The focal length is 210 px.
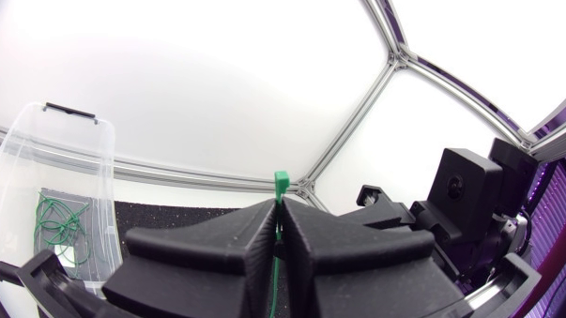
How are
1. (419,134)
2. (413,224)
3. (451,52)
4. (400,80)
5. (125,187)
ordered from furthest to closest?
1. (400,80)
2. (419,134)
3. (451,52)
4. (125,187)
5. (413,224)

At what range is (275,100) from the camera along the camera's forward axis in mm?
602

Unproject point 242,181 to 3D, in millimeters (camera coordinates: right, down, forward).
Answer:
(-135, 77, 704)

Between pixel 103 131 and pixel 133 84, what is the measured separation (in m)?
0.142

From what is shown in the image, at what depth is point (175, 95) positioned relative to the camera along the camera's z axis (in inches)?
16.68

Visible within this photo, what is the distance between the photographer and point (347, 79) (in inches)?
27.97

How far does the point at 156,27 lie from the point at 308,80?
0.455 m

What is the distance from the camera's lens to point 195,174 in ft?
1.880

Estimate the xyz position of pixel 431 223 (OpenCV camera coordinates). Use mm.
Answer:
(90, 41, 103)

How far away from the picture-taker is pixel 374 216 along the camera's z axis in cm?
12.0

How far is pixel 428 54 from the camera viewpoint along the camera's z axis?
580mm

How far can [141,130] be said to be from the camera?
0.422m

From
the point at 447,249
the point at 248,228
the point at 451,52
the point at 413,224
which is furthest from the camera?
the point at 451,52

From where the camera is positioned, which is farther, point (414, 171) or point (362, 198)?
point (414, 171)

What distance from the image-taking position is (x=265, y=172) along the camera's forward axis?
79.9 cm

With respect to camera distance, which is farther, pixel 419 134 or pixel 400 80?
pixel 400 80

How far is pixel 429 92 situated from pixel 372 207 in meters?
0.815

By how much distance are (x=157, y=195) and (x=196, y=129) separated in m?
0.200

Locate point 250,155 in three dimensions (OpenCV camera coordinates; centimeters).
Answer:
(-10.8, -1.2, 69.3)

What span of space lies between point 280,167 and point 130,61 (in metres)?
0.637

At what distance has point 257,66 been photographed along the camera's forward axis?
0.495m

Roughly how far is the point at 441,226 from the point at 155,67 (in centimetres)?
49.9
